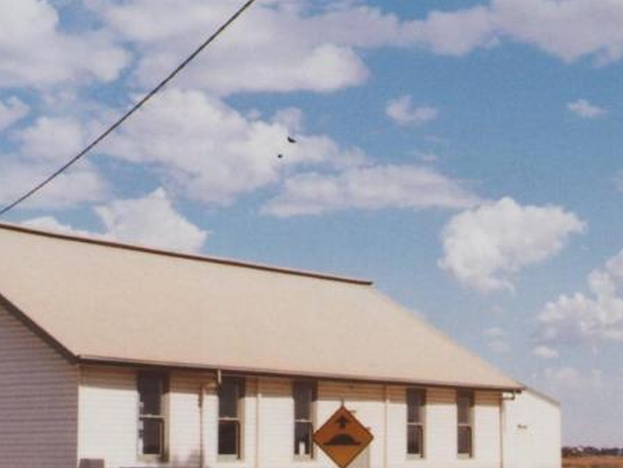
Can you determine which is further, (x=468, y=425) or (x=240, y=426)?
(x=468, y=425)

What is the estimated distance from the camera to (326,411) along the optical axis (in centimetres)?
3640

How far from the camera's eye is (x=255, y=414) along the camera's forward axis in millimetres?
34363

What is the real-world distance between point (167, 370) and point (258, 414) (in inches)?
129

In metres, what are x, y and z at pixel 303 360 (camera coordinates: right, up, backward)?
(-0.20, -3.15, -35.88)

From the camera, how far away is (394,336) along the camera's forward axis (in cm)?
4227

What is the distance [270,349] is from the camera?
35697 mm

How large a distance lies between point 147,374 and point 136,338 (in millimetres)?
841

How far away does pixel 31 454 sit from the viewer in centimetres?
3082

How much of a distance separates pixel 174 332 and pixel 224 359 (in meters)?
1.38

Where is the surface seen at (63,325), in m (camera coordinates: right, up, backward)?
(-5.23, -1.94, -30.81)

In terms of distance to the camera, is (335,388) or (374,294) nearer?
(335,388)

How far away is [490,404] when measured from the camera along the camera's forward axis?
42806 millimetres

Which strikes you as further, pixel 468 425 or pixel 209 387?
pixel 468 425

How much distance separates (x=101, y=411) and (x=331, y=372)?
729 cm

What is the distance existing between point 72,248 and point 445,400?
1146cm

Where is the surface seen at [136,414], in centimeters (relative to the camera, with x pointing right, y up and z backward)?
(-377, -389, -3146)

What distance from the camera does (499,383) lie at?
4253 centimetres

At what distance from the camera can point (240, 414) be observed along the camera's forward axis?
34100mm

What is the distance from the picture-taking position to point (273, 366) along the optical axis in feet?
113

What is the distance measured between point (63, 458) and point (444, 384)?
43.2 ft
